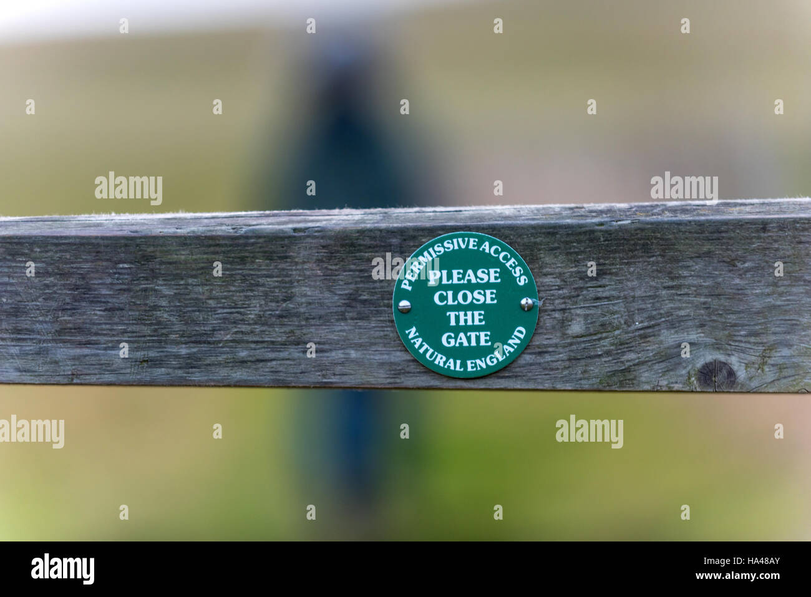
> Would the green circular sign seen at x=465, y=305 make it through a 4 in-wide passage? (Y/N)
Y.
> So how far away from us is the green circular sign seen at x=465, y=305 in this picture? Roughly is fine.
Approx. 19 in.
